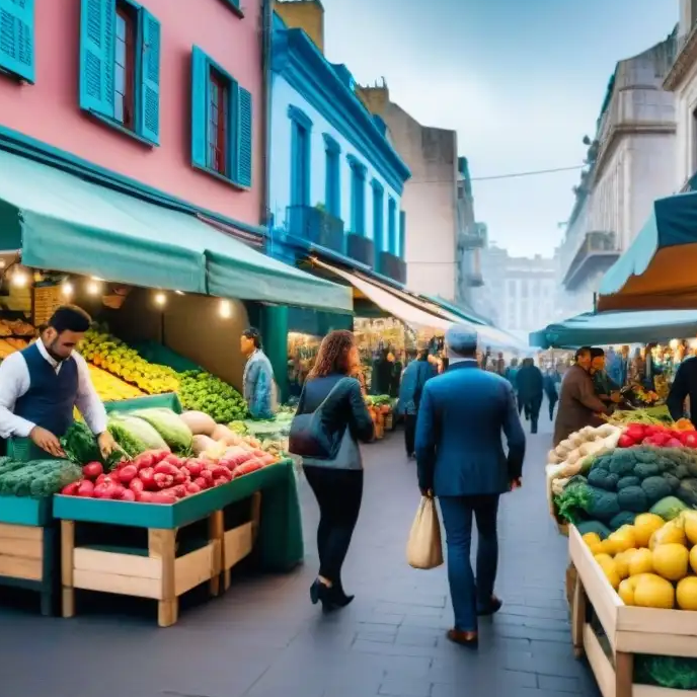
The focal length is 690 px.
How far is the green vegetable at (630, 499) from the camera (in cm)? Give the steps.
Endpoints: (617, 499), (648, 499)
True span ~ 16.3 cm
Apparent span = 648 - 617 = 31 px
Depth = focal length * true span / apparent span = 690 * 16.3 / 31 = 362.8 cm
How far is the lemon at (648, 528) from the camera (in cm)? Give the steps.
Endpoints: (647, 512), (647, 546)
True span ~ 16.2 cm
Apparent span = 546 - 512 = 34 px
Depth = focal length * true span / apparent span = 690 * 16.2 / 34 = 328.8 cm
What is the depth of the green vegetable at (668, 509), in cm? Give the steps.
Endpoints: (649, 510), (688, 507)
True span ~ 19.8 cm
Apparent span = sqrt((688 - 649)**2 + (510 - 507)**2) = 39 px
Depth = focal length * true span / apparent span = 690 * 19.8 / 39 = 350.3 cm
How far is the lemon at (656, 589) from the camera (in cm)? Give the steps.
Endpoints: (633, 591), (675, 591)
True span ~ 16.9 cm
Apparent span = 675 - 633 = 42 px
Depth = focal length * true span / apparent span = 690 * 16.9 / 42 = 277.6 cm
